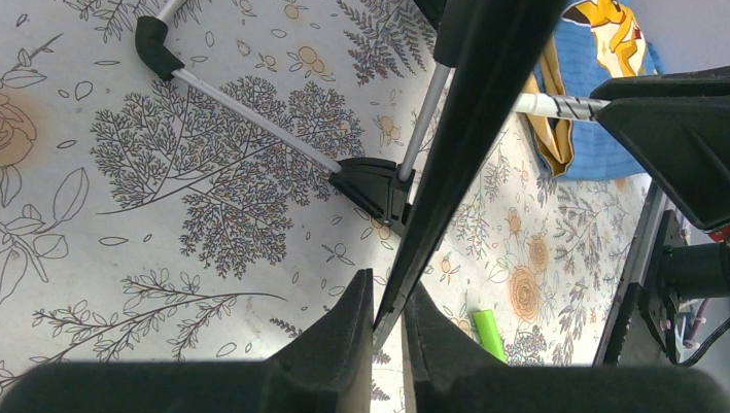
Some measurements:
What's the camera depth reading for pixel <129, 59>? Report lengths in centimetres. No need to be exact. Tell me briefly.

It's roughly 18 centimetres from the lens.

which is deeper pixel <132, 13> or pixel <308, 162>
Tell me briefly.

The more distant is pixel <308, 162>.

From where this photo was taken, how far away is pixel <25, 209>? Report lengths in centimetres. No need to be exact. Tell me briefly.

15 centimetres from the camera.

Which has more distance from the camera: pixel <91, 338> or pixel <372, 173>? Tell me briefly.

Pixel <372, 173> sits farther back.

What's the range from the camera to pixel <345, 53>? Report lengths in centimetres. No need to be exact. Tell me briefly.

Roughly 26 centimetres from the viewpoint.

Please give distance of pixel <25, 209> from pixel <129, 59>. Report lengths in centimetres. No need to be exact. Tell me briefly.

Estimated: 7 centimetres.

